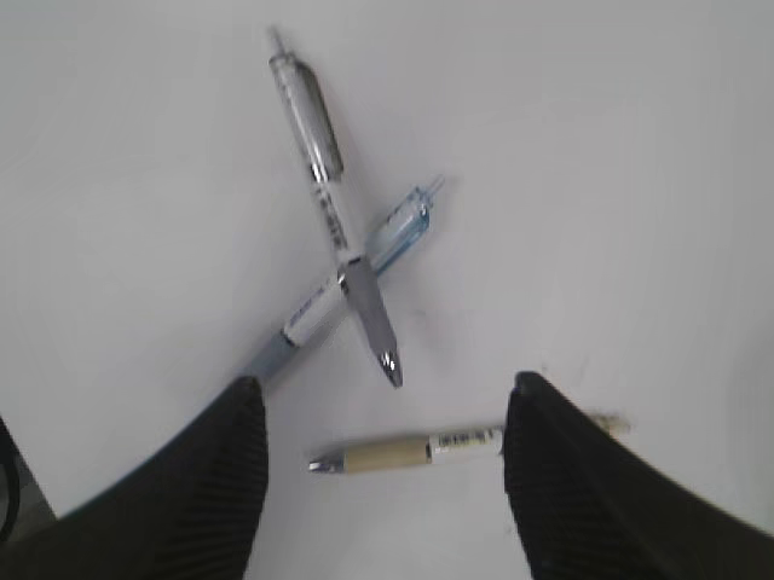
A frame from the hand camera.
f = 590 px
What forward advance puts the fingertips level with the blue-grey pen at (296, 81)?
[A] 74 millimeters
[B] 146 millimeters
[B] 146 millimeters
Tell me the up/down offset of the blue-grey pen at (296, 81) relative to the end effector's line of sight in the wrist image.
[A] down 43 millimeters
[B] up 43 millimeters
[B] up 43 millimeters
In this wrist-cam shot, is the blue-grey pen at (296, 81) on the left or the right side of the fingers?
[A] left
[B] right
[A] left
